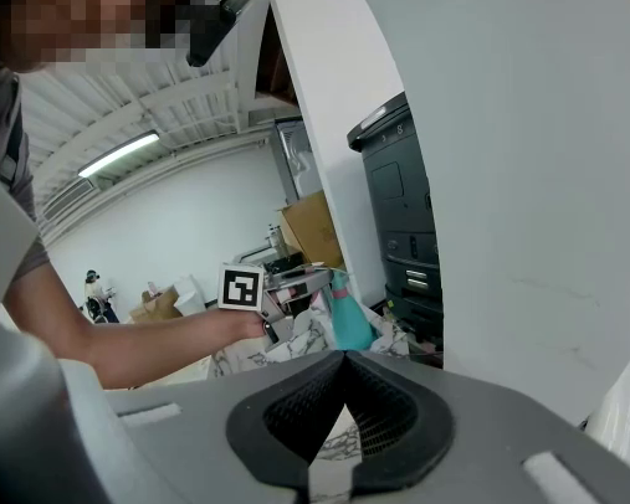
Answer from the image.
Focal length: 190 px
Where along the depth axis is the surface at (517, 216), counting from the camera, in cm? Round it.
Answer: 9 centimeters
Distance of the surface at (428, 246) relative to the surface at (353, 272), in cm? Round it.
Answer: 54 centimeters
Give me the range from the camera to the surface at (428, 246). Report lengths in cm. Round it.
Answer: 56 centimeters
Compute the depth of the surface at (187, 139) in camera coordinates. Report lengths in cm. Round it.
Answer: 269 centimeters
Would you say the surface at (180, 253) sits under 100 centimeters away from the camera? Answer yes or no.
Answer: no
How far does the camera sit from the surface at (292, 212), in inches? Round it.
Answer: 41 inches
